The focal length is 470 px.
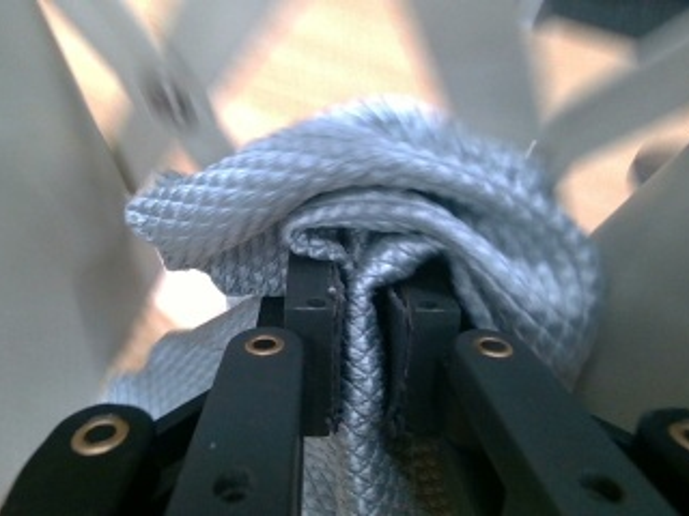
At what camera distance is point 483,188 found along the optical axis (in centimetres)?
8.4

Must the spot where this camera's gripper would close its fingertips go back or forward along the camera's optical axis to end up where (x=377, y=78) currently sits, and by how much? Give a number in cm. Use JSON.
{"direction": "forward", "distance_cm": 11.7}

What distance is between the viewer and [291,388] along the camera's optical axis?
0.060 meters

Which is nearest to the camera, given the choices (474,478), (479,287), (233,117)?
(474,478)

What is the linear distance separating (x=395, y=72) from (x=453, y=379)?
19.7cm

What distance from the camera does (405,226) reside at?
0.285 ft

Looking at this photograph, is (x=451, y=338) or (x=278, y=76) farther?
(x=278, y=76)

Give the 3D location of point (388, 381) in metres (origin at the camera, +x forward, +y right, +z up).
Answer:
(0.084, 0.008, -0.022)

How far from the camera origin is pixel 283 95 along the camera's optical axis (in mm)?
219

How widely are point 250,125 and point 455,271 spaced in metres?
0.149

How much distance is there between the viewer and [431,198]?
8.8 centimetres

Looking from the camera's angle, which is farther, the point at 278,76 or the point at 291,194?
the point at 278,76

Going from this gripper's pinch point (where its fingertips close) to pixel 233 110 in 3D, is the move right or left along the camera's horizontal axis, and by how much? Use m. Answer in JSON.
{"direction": "left", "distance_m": 0.052}

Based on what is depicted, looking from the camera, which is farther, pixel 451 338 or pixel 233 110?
pixel 233 110

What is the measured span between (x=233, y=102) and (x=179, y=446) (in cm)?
18.3

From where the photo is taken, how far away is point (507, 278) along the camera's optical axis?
84 mm

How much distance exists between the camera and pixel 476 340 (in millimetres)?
73

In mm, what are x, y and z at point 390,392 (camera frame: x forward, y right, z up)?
(83, 8, -24)

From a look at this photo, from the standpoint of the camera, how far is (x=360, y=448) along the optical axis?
82 mm

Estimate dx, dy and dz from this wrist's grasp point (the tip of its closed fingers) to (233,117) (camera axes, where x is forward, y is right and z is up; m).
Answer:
(0.098, -0.052, 0.071)

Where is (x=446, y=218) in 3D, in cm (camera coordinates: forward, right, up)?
(8.5, 1.8, 0.7)

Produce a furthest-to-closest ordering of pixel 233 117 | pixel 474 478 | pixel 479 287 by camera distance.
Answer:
pixel 233 117 → pixel 479 287 → pixel 474 478

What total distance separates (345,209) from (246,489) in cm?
5.4

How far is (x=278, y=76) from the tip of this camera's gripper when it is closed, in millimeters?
150

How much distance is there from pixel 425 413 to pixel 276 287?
39 millimetres

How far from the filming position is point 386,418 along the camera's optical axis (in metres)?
0.084
